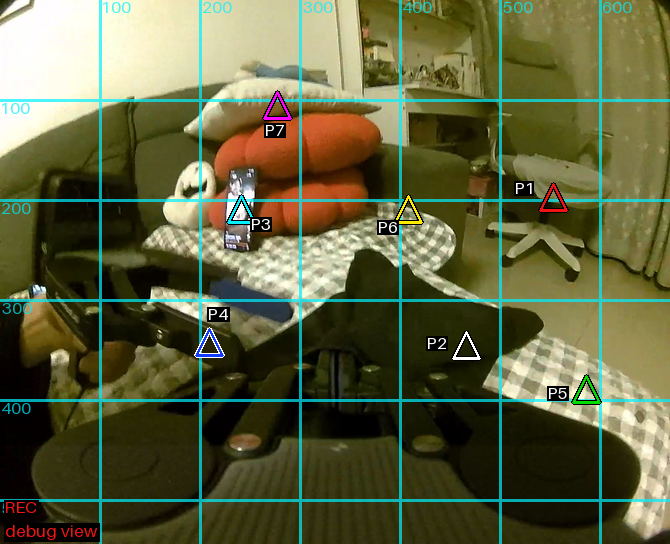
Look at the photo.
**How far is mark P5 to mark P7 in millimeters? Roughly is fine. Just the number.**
658

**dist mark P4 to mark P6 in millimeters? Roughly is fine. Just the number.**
571

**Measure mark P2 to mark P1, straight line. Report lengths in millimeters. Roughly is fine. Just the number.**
1012

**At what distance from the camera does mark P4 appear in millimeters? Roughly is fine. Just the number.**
136

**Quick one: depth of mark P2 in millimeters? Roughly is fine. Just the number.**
266

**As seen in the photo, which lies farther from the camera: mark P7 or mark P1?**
mark P1

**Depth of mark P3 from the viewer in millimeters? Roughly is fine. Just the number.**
542

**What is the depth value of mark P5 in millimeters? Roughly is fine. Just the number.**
209

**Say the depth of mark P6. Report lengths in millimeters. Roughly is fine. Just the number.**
637

